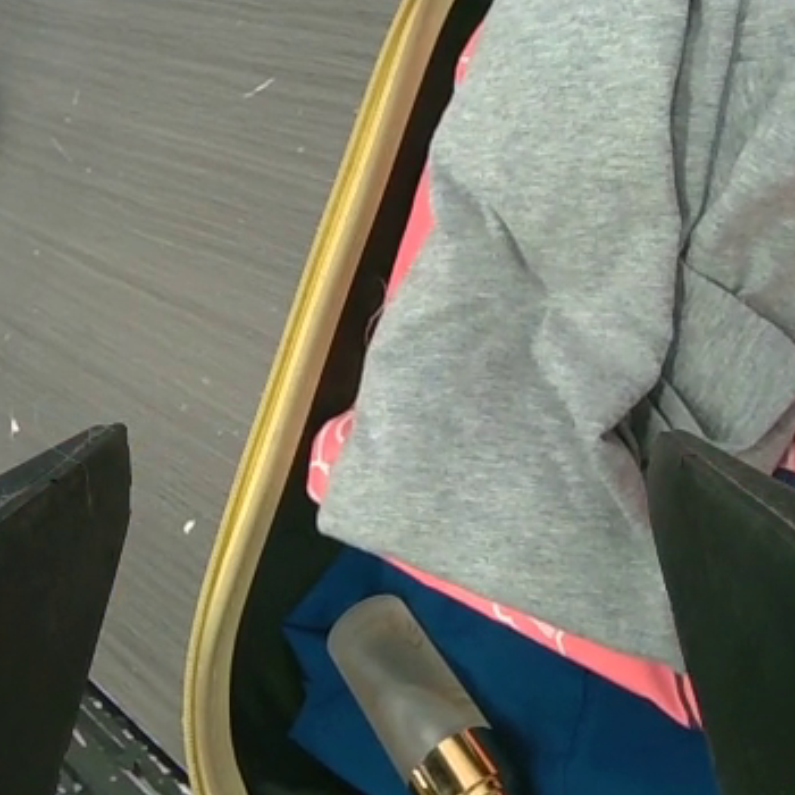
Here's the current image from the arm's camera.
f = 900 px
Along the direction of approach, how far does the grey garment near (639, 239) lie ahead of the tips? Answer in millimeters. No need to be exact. 113 mm.
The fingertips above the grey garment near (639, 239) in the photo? No.
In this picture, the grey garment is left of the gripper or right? Right.
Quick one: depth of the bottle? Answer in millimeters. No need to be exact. 320 mm.
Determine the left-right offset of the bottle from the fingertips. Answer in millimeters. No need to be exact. Right: 11 mm.
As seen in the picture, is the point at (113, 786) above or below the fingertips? Below.
